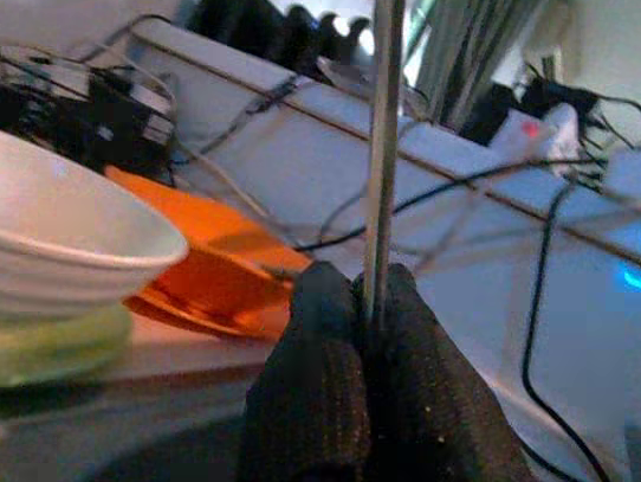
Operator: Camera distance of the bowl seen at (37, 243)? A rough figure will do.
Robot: ~15 centimeters
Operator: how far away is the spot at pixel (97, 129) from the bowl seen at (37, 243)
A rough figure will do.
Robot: ~53 centimeters
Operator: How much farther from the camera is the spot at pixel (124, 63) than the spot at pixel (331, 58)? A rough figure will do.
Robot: ~13 centimeters
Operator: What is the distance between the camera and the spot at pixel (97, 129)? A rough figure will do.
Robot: ~62 centimeters
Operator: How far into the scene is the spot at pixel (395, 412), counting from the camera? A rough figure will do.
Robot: ~6 centimeters
